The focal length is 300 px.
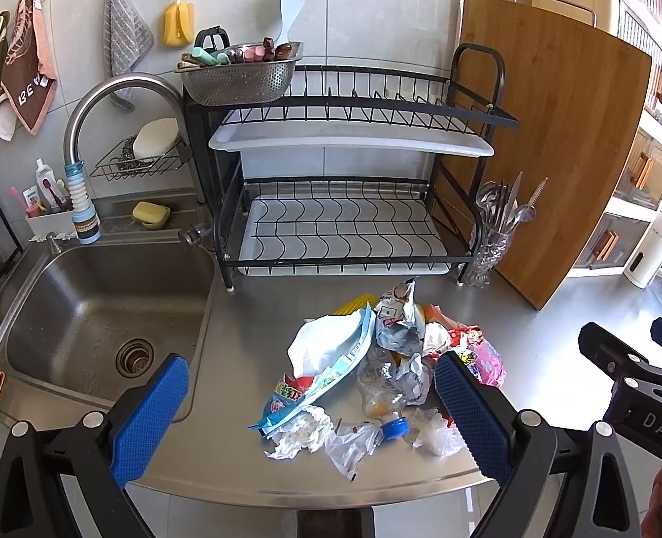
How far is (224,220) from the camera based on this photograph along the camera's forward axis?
1.522ft

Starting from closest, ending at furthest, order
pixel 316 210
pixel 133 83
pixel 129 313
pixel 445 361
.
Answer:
pixel 445 361
pixel 133 83
pixel 316 210
pixel 129 313

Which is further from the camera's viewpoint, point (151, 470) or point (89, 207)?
point (89, 207)

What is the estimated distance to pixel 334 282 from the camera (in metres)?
0.513

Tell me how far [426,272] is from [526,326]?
0.217 m

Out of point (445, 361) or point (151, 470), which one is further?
point (151, 470)

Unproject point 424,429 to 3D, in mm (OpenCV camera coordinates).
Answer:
(123, 205, 339)

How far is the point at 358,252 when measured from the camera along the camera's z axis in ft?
1.678

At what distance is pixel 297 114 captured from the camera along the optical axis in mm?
391

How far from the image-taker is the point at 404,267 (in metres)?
0.501

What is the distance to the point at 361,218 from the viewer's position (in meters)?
0.583

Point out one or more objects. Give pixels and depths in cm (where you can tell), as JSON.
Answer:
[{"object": "dish rack", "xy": [342, 228], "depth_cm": 55.8}, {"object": "clear wrapper", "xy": [350, 448]}, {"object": "sink", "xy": [82, 297], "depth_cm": 64.9}, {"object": "crumpled white tissue", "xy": [298, 436], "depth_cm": 31.3}]

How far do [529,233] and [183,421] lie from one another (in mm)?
618

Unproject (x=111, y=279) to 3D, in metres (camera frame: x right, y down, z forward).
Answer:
(-0.587, 0.028, 0.659)

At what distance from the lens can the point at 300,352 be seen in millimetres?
306

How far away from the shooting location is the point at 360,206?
612 millimetres

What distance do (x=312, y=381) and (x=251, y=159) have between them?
18.47 inches

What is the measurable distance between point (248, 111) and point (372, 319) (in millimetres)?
333
